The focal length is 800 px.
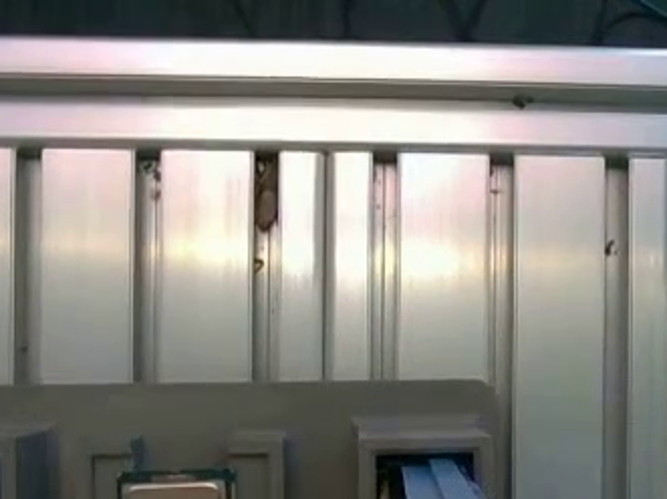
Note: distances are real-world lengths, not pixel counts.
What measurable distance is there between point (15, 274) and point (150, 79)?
80 mm

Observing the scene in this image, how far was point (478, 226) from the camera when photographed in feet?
0.897

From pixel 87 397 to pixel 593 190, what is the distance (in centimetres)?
18.4

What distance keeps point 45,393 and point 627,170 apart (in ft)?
0.693

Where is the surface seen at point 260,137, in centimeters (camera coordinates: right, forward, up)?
(-2.4, 28.1, 3.7)

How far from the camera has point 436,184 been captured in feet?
0.906

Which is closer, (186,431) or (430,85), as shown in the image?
(186,431)

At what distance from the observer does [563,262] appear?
0.271 m

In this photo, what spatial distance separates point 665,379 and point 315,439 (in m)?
0.122

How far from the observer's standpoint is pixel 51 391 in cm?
26.6

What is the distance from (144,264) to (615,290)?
0.532 feet

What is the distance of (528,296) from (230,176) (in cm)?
10.9

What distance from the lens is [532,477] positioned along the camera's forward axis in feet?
0.856

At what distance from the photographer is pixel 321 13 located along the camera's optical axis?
3.824 feet

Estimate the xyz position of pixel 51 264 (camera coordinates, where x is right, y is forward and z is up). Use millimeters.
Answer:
(-95, 278, -6)

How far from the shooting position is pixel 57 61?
0.285m

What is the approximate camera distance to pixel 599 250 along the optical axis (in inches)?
10.68

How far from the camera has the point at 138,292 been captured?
0.906 feet

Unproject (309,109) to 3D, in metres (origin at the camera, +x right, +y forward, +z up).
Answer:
(-0.008, 0.284, 0.047)

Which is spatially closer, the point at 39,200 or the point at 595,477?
the point at 595,477
